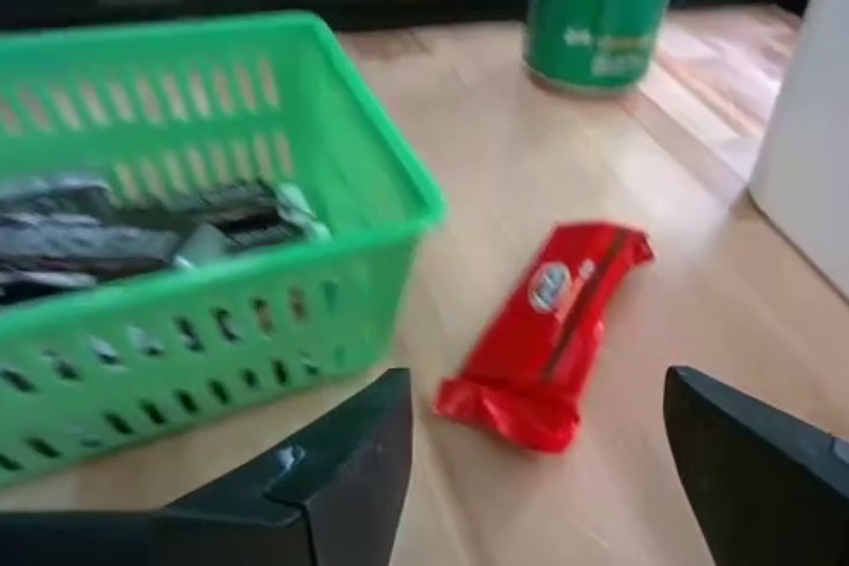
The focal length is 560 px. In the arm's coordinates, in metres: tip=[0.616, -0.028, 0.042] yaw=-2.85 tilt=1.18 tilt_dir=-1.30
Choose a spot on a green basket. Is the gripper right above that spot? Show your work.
Green basket: at (166, 369)
Spot straight below the gripper: (534, 488)
Gap right in the picture ≈ -0.080 m
Gap up in the picture ≈ 0.006 m
Picture right, in the arm's axes = (cos(yaw), sin(yaw)) = (cos(-2.85), sin(-2.85)) = (-0.958, -0.287)
Picture up, in the arm's axes = (-sin(yaw), cos(yaw)) = (0.287, -0.958)
Move = gap right × picture right + gap up × picture up = -0.080 × (-0.958, -0.287) + 0.006 × (0.287, -0.958) = (0.078, 0.017) m
New position = tip + move = (0.616, -0.028) + (0.078, 0.017) = (0.694, -0.011) m
Distance to move = √(0.078² + 0.017²) = 0.080 m
Lined up (within 0.02 m)? 0.080 ≥ 0.02, so no
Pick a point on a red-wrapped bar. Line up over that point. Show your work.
Red-wrapped bar: at (549, 333)
Spot straight below the gripper: (534, 488)
Gap right in the picture ≈ 0.003 m
Gap up in the picture ≈ 0.036 m
Picture right, in the arm's axes = (cos(yaw), sin(yaw)) = (cos(-2.85), sin(-2.85)) = (-0.958, -0.287)
Picture up, in the arm's axes = (-sin(yaw), cos(yaw)) = (0.287, -0.958)
Move = gap right × picture right + gap up × picture up = 0.003 × (-0.958, -0.287) + 0.036 × (0.287, -0.958) = (0.007, -0.035) m
New position = tip + move = (0.616, -0.028) + (0.007, -0.035) = (0.623, -0.063) m
Distance to move = √(0.007² + (-0.035)²) = 0.036 m
Lined up before moving (within 0.02 m)? 0.036 ≥ 0.02, so no
